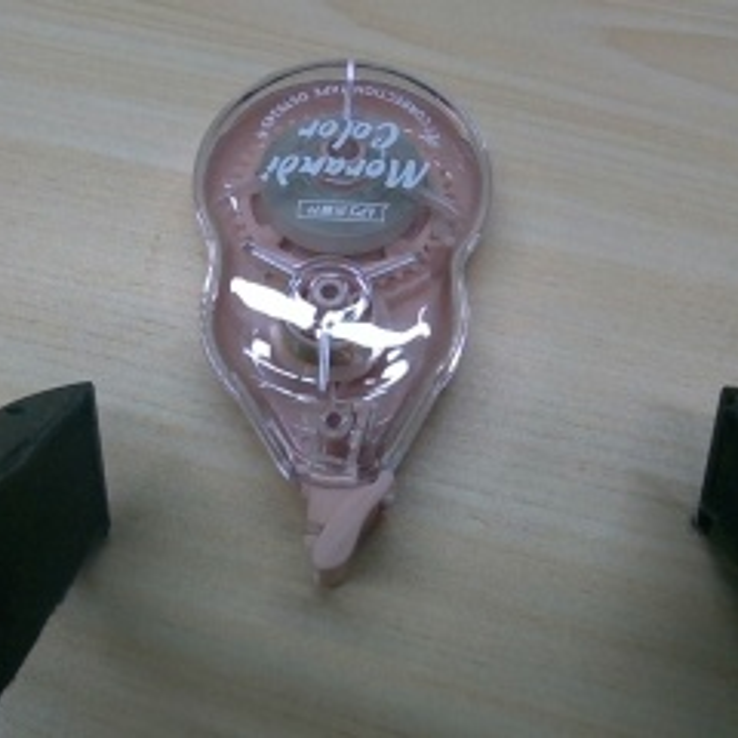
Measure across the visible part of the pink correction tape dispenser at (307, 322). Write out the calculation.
True size: about 4.2 cm
Edges: (204, 322), (465, 322)
Apparent size = 465 - 204 = 261 px
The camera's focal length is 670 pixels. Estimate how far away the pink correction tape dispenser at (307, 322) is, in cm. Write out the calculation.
Distance from the camera = focal length * true size / apparent size = 670 * 4.2 / 261 = 10.8 cm
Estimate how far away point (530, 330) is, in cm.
11.6
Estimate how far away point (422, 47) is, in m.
0.15
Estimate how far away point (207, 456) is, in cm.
10.5
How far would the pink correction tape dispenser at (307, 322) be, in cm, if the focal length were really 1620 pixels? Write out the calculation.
Distance from the camera = focal length * true size / apparent size = 1620 * 4.2 / 261 = 26.1 cm
